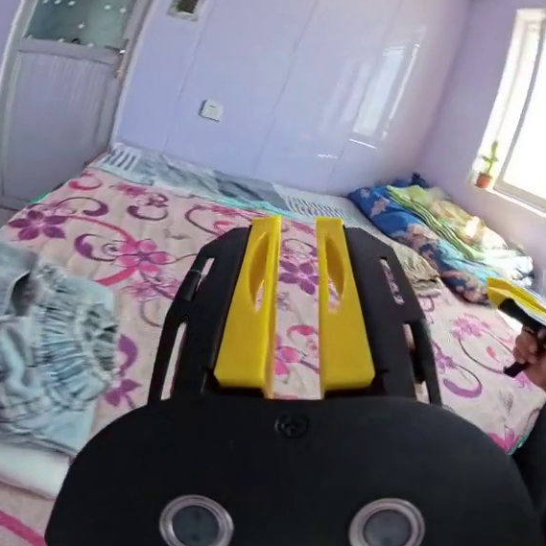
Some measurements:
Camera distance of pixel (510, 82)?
50.5 inches

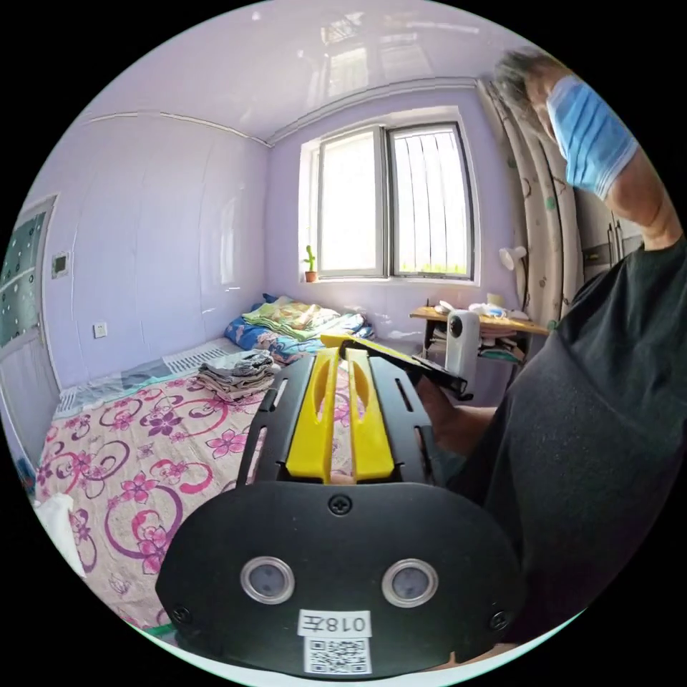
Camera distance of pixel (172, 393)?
34.5 inches

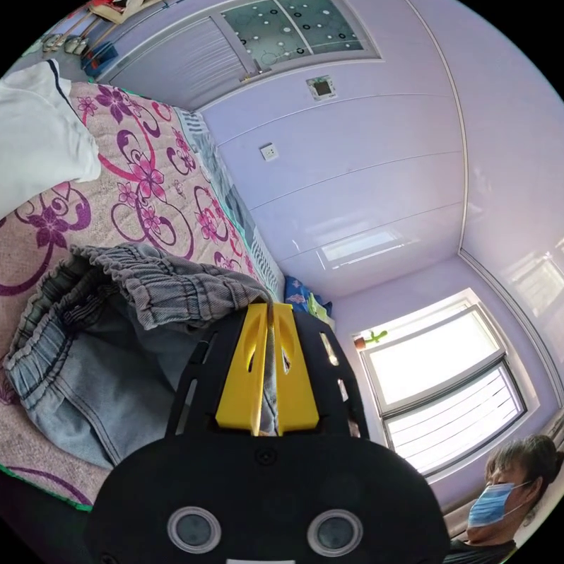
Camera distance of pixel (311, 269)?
90.0 inches

